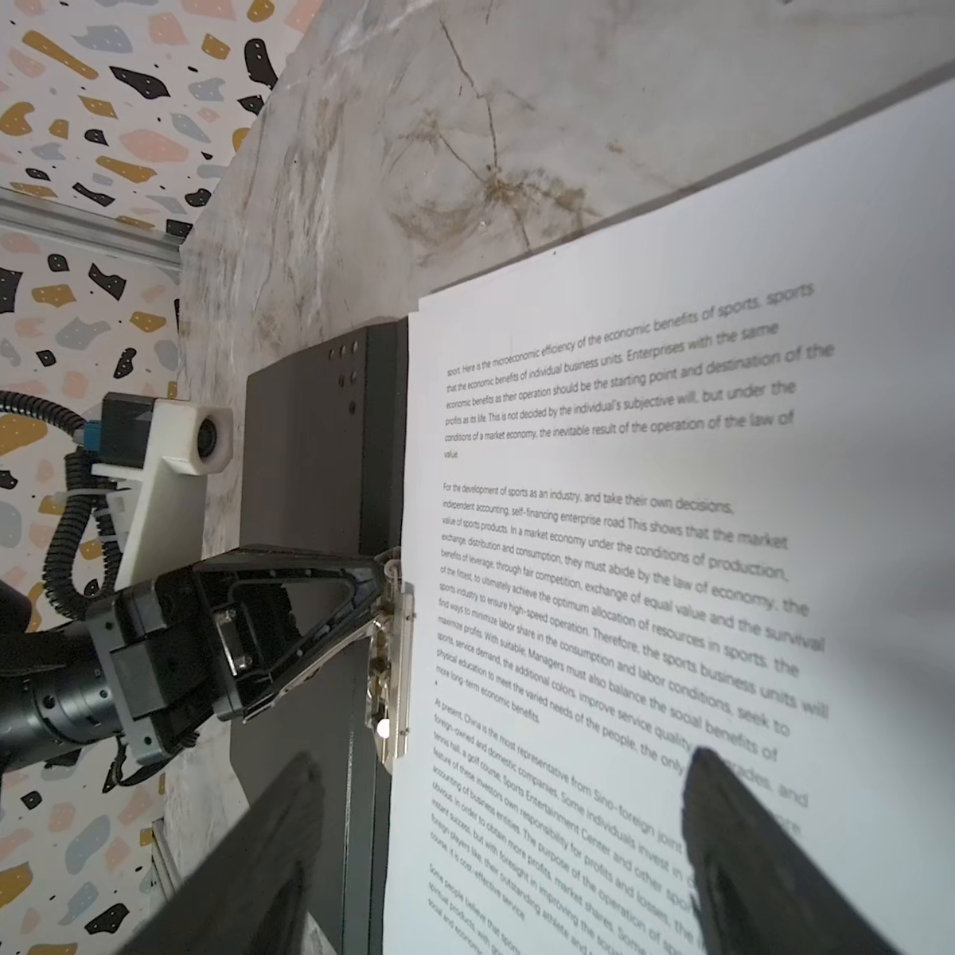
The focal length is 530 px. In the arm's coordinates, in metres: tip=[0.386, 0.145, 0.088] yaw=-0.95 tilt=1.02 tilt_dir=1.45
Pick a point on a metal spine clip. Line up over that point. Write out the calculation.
Metal spine clip: at (393, 686)
Where the gripper would land: (701, 704)
Offset right in the picture ≈ -0.151 m
Offset up in the picture ≈ -0.020 m (measured parallel to the ground, though from here the point appears above the landing spot)
Picture right, in the arm's axes = (cos(yaw), sin(yaw)) = (cos(-0.95), sin(-0.95)) = (0.582, -0.813)
Picture up, in the arm's axes = (-sin(yaw), cos(yaw)) = (0.813, 0.582)
Move = offset right × picture right + offset up × picture up = -0.151 × (0.582, -0.813) + (-0.020) × (0.813, 0.582) = (-0.104, 0.111) m
New position = tip + move = (0.386, 0.145) + (-0.104, 0.111) = (0.282, 0.256) m
Distance to move = √((-0.104)² + 0.111²) = 0.152 m
Lined up before the move (within 0.02 m)? 0.152 ≥ 0.02, so no
